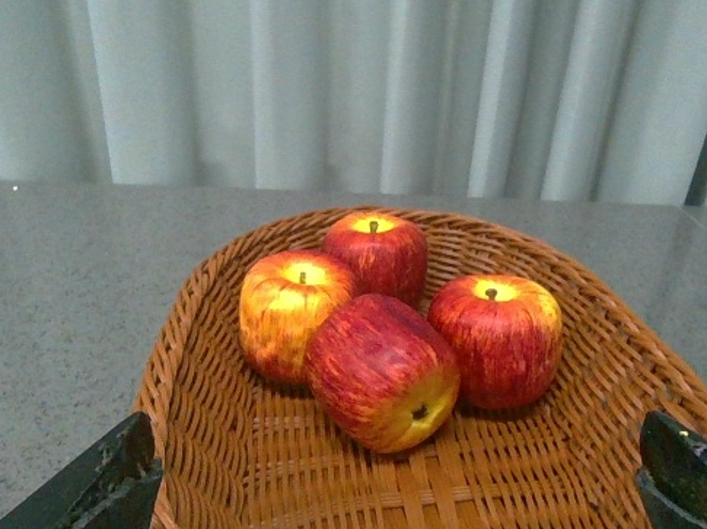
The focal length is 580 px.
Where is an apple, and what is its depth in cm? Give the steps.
Pixel: (382, 370)
Edges: (330, 316), (435, 430)
Apparent span = √((435 - 330)² + (430 - 316)²) = 155 px
Actual span ≈ 7.3 cm
Depth = focal length × actual span / apparent span = 580 × 7.3 / 155 = 27.3 cm
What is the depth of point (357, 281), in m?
0.325
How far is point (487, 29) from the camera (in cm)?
58.9
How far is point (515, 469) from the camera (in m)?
0.281
